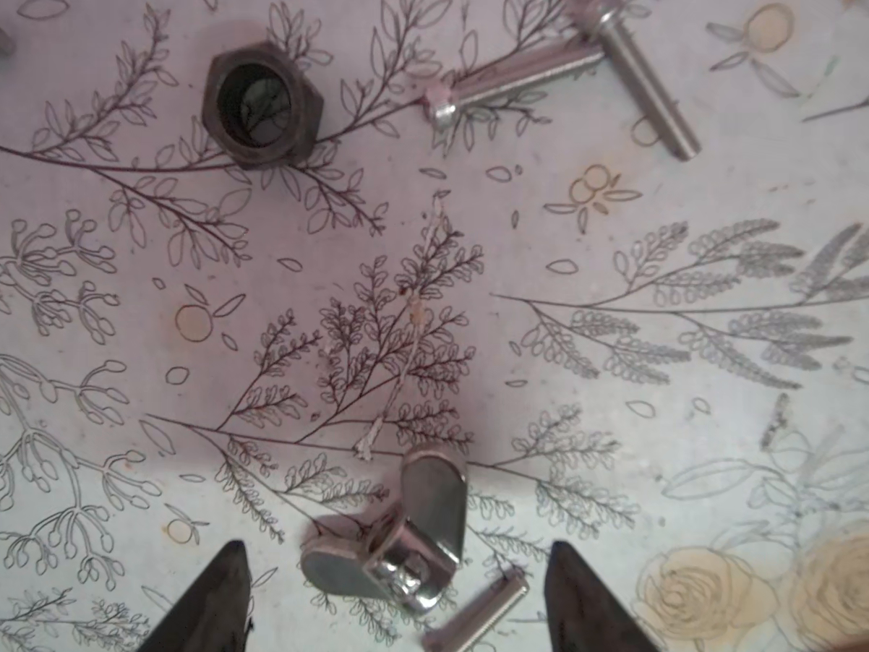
Is the gripper's aim off the wing nut at column 384, row 548 by no more than 10 millimeters? (Y/N)
N.
